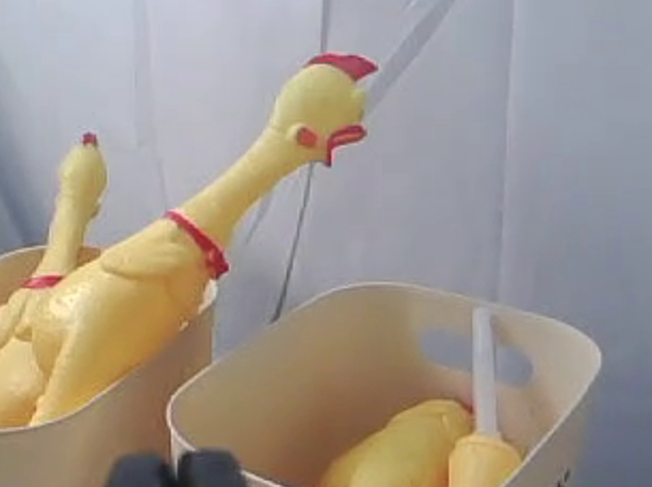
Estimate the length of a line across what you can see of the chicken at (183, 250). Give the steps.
Actual size ≈ 25.3 cm
Opposite edges: (43, 375), (361, 93)
Apparent size = √((361 − 43)² + (375 − 93)²) = 425 px
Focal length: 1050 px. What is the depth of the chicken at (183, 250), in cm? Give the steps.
Distance = focal length × actual size / apparent size = 1050 × 25.3 / 425 = 62.5 cm
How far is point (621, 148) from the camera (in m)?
0.691
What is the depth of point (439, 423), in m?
0.644
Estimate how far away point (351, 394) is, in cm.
70.7
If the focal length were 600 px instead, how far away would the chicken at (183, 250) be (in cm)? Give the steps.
Distance = focal length × actual size / apparent size = 600 × 25.3 / 425 = 35.7 cm
